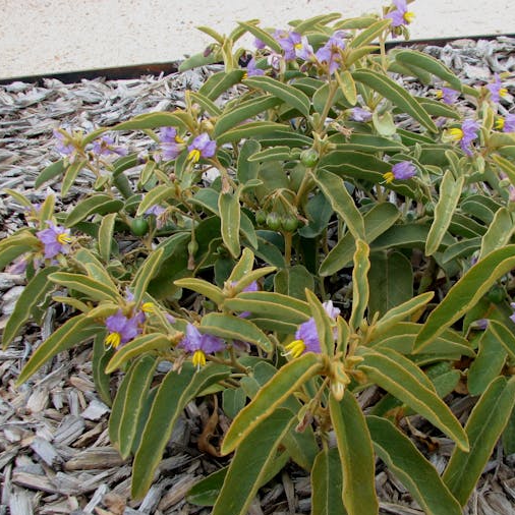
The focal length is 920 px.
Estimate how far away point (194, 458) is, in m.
0.63
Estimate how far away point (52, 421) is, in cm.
66.2
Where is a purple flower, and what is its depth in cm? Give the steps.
Position in the image: (309, 334)
Edge pixels: (291, 356), (333, 303)
Apparent span = √((333 − 291)² + (356 − 303)²) = 68 px
True span ≈ 3.6 cm
Distance = focal length × true span / apparent span = 920 × 3.6 / 68 = 48.7 cm
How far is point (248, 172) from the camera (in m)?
0.65
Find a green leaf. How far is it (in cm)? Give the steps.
Position in the image: (167, 417)
Edge pixels: (131, 497), (209, 363)
Apparent span = √((209 − 131)² + (497 − 363)²) = 155 px
True span ≈ 8.9 cm
Distance = focal length × true span / apparent span = 920 × 8.9 / 155 = 52.8 cm
